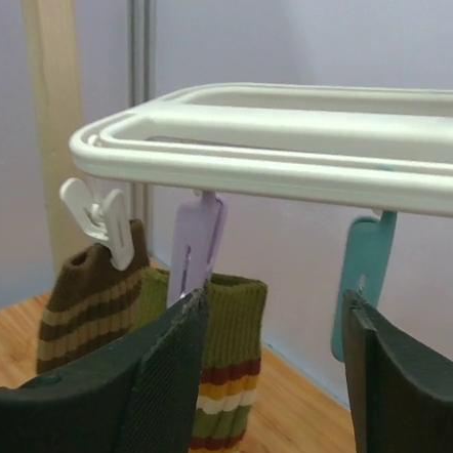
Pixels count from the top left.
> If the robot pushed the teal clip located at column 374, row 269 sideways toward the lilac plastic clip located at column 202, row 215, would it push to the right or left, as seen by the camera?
Left
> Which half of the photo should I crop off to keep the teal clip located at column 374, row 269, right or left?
Left
